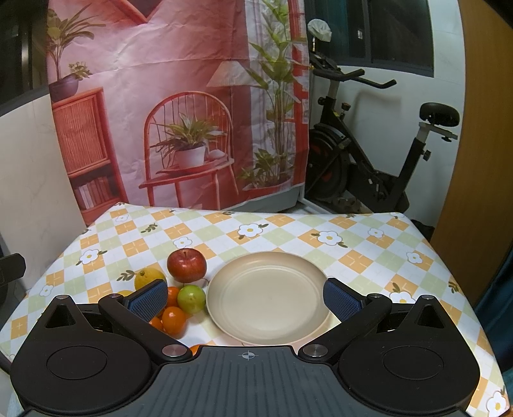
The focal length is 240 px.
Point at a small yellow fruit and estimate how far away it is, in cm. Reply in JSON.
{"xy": [148, 274], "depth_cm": 34.9}
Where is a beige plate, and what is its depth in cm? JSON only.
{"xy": [264, 297], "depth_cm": 37.4}
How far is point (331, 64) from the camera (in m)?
1.118
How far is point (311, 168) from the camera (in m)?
1.471
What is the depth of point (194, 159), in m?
1.007
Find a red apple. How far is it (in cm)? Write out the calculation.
Location: (186, 264)
Endpoints: (168, 271), (205, 259)
Apparent size = √((205 - 168)² + (271 - 259)²) = 39 px
Physical size ≈ 6.7 cm
Depth = focal length × physical size / apparent size = 240 × 6.7 / 39 = 41.2 cm
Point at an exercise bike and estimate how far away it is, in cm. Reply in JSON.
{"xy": [339, 165], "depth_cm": 130.0}
